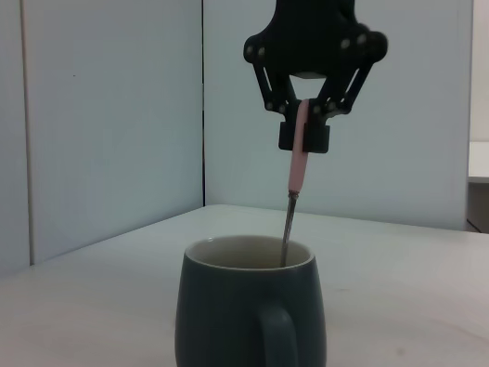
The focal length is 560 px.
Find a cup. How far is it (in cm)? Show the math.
Position in the image: (251, 313)
Edge pixels: (177, 301), (322, 301)
Span in the image = 322 - 177 = 145 px
True span: about 8.2 cm
Distance = focal length * true span / span in the image = 560 * 8.2 / 145 = 31.7 cm
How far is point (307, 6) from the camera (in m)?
0.358
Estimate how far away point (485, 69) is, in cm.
223.7
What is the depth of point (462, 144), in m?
0.772
